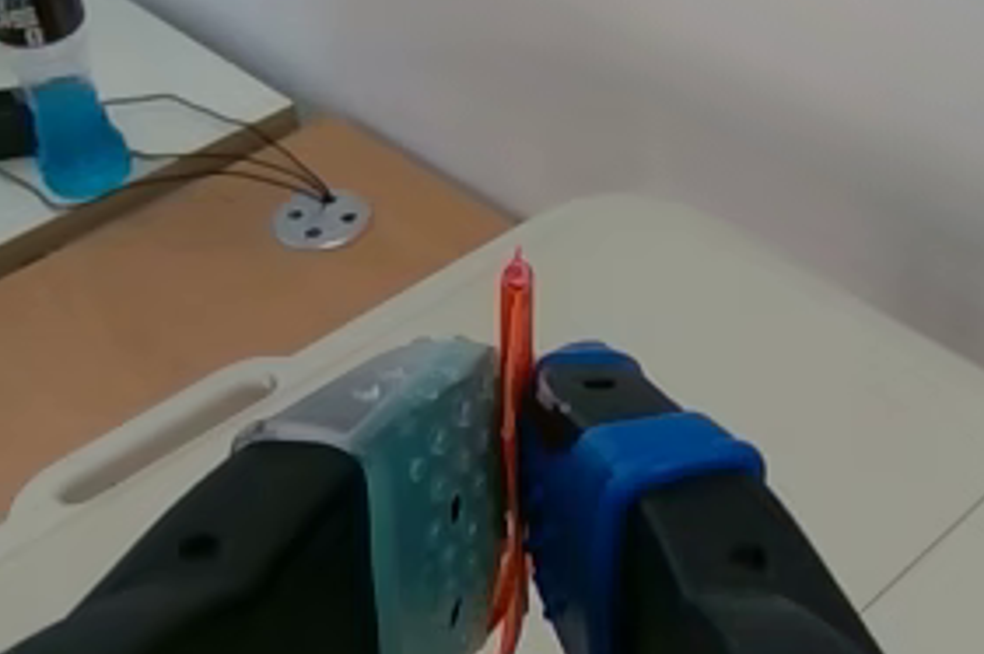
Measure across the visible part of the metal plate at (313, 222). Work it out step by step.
True span: about 7.4 cm
Edges: (274, 222), (369, 222)
Span in the image = 369 - 274 = 95 px
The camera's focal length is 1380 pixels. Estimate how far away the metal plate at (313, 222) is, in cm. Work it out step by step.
Distance = focal length * true span / span in the image = 1380 * 7.4 / 95 = 107.5 cm
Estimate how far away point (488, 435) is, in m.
0.126
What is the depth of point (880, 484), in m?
0.566
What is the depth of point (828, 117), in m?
0.792
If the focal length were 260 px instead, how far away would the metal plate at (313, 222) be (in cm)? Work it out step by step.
Distance = focal length * true span / span in the image = 260 * 7.4 / 95 = 20.3 cm
